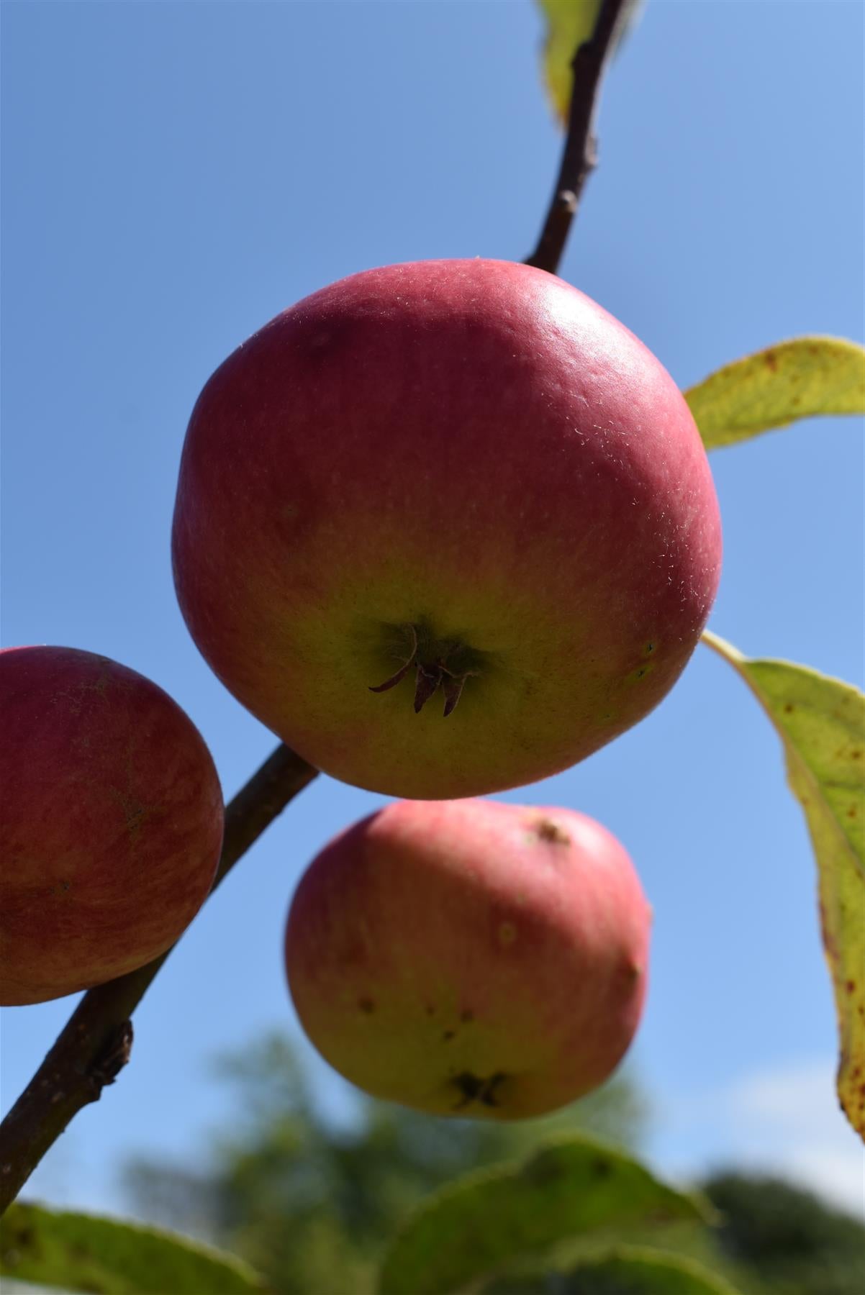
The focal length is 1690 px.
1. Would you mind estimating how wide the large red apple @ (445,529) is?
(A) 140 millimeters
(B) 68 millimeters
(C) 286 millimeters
(B)
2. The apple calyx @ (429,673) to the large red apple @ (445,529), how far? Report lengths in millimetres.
25 millimeters
